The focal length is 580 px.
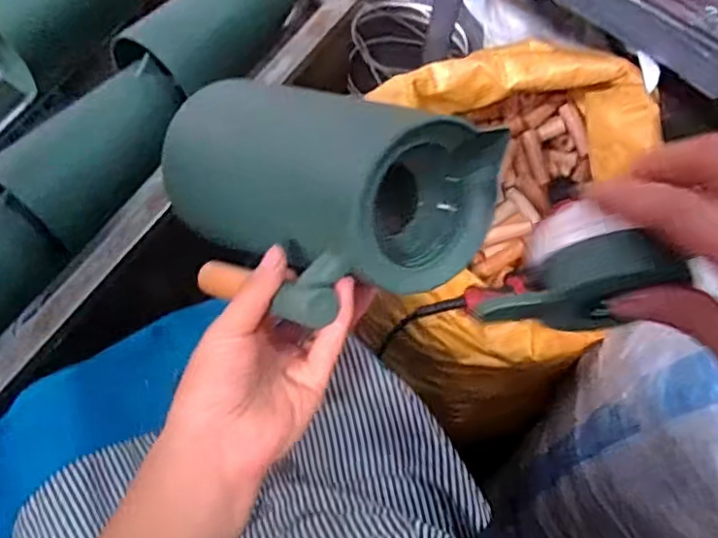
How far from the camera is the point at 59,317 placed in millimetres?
623

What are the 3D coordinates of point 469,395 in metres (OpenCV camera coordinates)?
(0.149, 0.175, 0.790)

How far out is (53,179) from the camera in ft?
2.180

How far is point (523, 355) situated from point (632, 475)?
18.1 centimetres

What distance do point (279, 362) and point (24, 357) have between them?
1.334 ft

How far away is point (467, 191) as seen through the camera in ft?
1.159

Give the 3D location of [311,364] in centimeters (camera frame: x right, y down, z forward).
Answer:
(-2.8, 5.6, 33.0)

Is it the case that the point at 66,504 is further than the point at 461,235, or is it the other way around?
the point at 66,504

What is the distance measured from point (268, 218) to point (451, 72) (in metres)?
0.484

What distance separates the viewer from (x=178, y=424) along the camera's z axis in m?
0.291

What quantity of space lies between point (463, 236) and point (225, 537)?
8.28 inches

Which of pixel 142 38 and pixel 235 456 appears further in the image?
pixel 142 38

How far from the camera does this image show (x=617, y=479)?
0.613m

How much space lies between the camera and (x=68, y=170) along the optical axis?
67.9cm

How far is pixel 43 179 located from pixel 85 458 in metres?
0.323

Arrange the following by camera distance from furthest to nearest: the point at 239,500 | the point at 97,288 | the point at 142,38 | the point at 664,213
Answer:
the point at 142,38, the point at 97,288, the point at 239,500, the point at 664,213

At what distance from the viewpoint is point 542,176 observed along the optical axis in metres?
0.850

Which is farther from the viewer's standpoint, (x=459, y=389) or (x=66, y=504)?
(x=459, y=389)

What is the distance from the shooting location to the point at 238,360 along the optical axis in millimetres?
298

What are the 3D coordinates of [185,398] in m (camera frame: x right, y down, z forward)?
(-0.090, 0.068, 0.295)

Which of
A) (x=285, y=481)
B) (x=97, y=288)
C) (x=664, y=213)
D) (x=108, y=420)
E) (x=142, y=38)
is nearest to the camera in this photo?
(x=664, y=213)

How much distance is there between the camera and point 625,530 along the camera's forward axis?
2.076 ft
